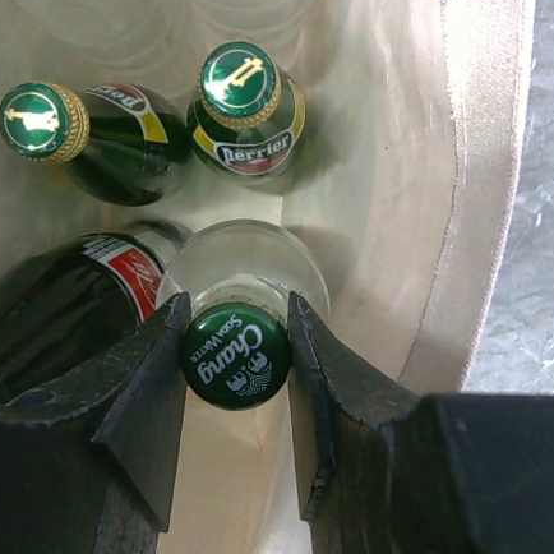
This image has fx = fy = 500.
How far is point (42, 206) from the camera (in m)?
0.27
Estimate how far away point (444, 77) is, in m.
0.11
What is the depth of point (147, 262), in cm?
22.2
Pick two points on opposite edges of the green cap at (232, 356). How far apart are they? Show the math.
Actual span ~ 2.1 cm
Endpoints: (181, 356), (290, 356)
Span in the image = 290 - 181 = 109 px
